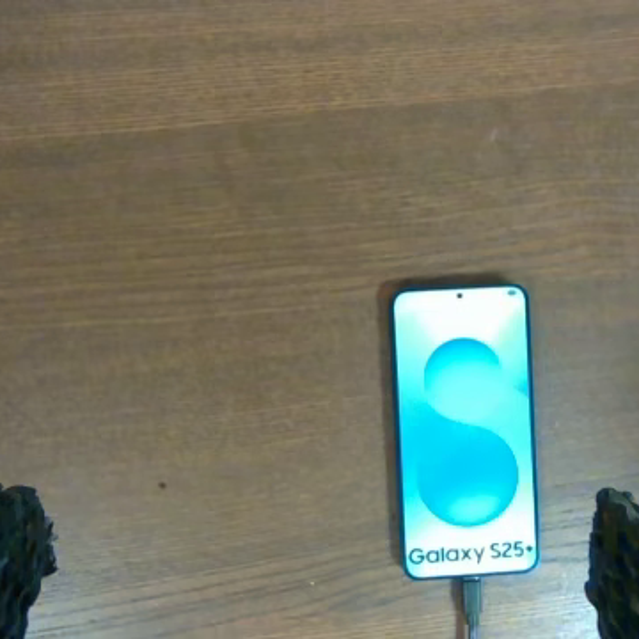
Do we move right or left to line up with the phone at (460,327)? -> right
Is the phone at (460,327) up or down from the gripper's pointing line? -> down
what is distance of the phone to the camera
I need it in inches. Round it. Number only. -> 12
